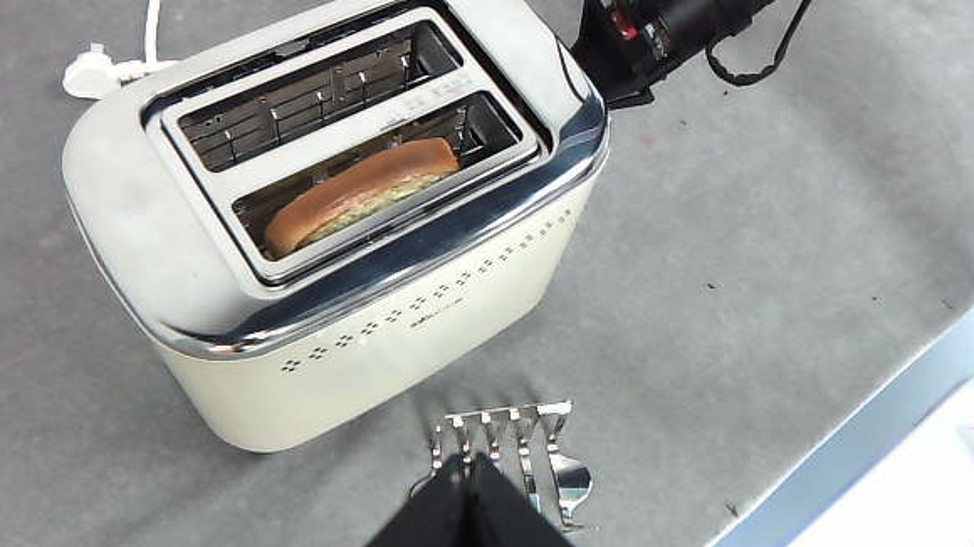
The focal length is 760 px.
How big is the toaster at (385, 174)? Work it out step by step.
Real size ≈ 24.5 cm
Endpoints: (127, 310), (582, 71)
Apparent size = √((582 - 127)² + (310 - 71)²) = 514 px
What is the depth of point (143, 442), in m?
0.471
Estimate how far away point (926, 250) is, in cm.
59.8
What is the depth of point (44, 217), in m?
0.527
